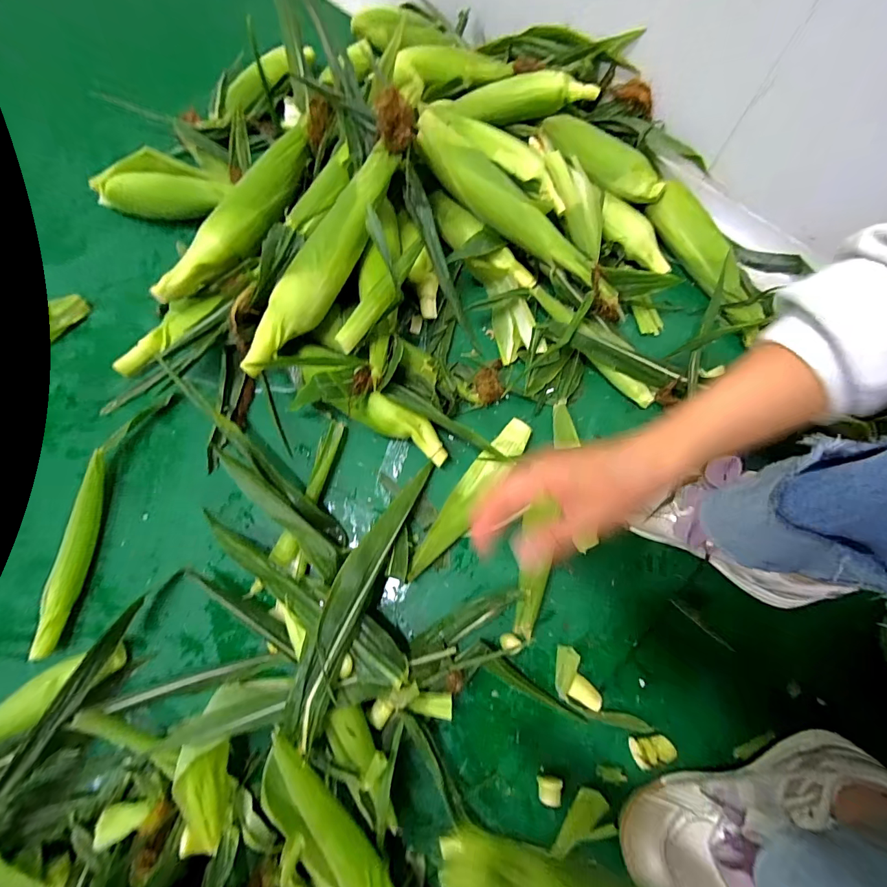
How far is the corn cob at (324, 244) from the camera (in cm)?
45.6
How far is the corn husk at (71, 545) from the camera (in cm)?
46.2
